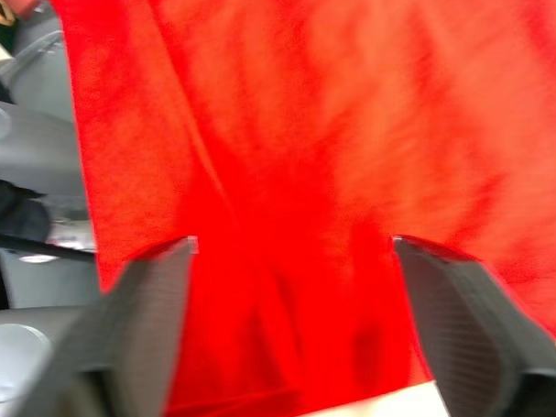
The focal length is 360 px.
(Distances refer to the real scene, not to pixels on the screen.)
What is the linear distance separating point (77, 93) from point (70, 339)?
5.24 inches

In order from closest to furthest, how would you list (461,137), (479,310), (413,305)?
(479,310) → (413,305) → (461,137)

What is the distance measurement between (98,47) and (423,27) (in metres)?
0.153

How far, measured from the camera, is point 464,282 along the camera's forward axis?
7.1 cm

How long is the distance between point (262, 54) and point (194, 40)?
3.7 cm

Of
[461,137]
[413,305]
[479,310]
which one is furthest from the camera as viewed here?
[461,137]

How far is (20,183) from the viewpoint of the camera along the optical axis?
1.263 ft

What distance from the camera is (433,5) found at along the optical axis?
6.46 inches

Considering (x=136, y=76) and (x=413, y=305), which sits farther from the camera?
(x=136, y=76)

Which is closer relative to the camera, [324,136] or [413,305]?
[413,305]

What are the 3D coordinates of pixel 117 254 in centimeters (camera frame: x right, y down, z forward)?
(-5.7, 1.6, 12.7)

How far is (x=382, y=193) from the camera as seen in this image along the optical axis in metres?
0.128

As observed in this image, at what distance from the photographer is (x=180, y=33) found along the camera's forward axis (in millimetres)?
179

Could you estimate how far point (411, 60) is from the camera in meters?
0.153

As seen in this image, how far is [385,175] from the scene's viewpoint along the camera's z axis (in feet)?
0.430

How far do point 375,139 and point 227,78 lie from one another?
2.92 inches

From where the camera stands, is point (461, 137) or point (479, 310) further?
point (461, 137)

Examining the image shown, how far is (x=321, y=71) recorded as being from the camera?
0.155m

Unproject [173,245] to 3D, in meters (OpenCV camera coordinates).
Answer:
(-0.026, 0.009, 0.091)

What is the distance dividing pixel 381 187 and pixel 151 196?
88mm

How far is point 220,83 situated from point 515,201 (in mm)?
127

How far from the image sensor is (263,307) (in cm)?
12.2

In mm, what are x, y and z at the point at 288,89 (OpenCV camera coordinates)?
(4, -52, 156)
